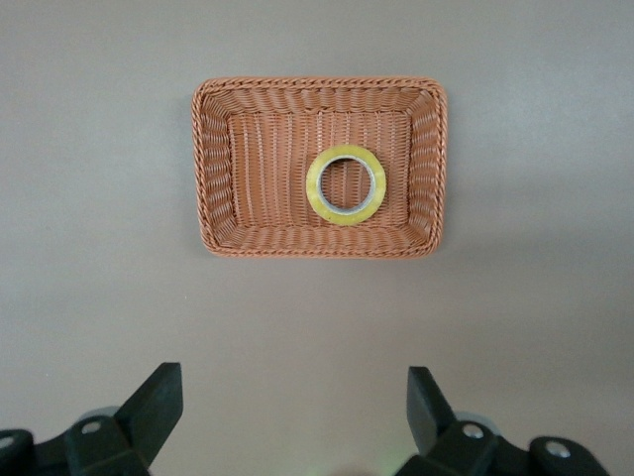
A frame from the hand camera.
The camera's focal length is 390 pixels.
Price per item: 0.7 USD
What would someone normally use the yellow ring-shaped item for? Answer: Sticking or sealing things
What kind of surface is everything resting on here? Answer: A plain, smooth grey surface
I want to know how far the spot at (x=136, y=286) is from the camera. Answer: 25.2 inches
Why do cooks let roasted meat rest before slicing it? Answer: Resting helps the meat hold on to its juices when it is cut.
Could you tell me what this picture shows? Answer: A roll of yellow tape sits in a rectangular brown woven basket on a plain grey surface, with two black gripper fingers at the bottom edge.
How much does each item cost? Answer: 0.7 USD
